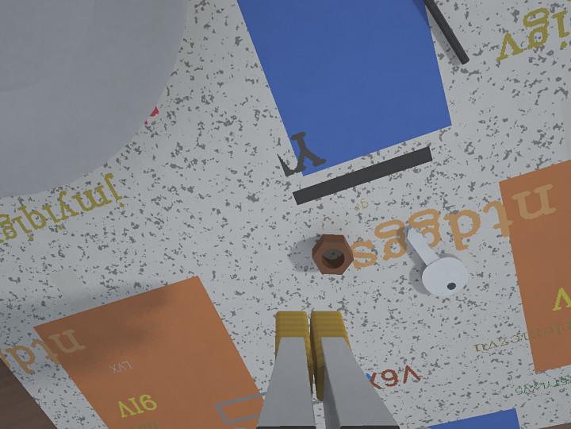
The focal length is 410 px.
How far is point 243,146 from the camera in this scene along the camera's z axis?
6.81 inches

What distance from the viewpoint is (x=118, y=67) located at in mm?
151

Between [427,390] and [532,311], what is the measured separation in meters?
0.068

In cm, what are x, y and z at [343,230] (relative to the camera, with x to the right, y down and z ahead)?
(2.6, 0.7, 18.6)

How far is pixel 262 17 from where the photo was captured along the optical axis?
15.3 cm

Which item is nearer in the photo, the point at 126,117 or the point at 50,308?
the point at 126,117

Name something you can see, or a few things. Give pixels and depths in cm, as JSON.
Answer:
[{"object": "nut", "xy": [333, 264], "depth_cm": 18.8}, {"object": "key", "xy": [438, 267], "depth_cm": 18.6}]

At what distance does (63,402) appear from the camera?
240 millimetres

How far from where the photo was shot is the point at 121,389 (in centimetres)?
23.3

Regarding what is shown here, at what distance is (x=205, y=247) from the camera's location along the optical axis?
193 mm

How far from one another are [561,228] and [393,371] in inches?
4.18

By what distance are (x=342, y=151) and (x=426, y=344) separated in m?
0.110

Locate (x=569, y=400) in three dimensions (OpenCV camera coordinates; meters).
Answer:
(0.150, 0.098, 0.218)

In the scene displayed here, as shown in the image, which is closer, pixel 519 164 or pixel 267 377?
pixel 519 164

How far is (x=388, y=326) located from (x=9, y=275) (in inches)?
7.57

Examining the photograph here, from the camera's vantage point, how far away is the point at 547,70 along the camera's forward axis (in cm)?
15.5

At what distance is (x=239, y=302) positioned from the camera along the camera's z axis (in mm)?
205

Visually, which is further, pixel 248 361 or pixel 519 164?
pixel 248 361
